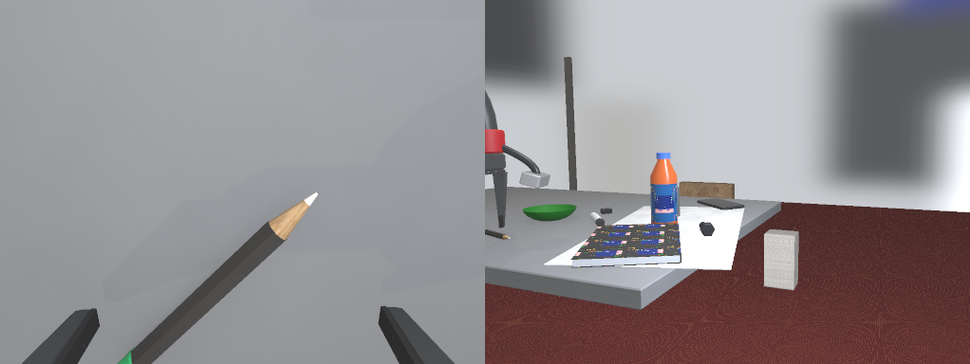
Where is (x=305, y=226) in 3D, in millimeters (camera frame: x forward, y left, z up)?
(115, -25, -17)

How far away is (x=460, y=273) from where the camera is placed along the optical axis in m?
0.123

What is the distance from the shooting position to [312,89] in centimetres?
9.8

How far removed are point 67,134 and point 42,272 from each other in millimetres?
58

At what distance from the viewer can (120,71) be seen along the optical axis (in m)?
0.095

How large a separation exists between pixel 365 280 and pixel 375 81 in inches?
3.12

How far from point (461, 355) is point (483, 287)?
37mm

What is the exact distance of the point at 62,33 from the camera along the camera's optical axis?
9.1 cm

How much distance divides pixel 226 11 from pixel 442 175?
9.6 centimetres

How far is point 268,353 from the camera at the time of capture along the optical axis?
0.444 ft

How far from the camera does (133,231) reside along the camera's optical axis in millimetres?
115

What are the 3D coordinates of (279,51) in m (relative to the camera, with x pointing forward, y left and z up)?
(0.094, -0.012, 0.043)

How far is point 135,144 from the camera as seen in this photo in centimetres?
10.3

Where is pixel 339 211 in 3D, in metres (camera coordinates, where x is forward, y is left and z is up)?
(0.113, -0.037, -0.011)

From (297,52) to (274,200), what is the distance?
52 millimetres

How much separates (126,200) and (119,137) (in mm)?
24

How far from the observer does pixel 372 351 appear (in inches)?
5.35

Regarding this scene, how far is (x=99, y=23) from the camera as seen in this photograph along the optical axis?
0.090 m
